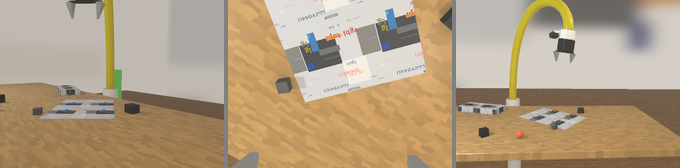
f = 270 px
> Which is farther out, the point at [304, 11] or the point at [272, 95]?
The point at [272, 95] is farther.
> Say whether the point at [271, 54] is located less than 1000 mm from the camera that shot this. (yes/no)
Yes
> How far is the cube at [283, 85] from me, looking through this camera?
It's about 444 mm away.
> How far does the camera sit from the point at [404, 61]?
Looks like 431 mm.
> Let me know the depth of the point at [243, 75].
Roughly 466 mm from the viewpoint.
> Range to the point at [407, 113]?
Somewhere near 468 mm.
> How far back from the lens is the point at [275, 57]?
It's 447 mm away.
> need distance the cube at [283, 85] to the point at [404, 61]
My estimate is 199 mm.
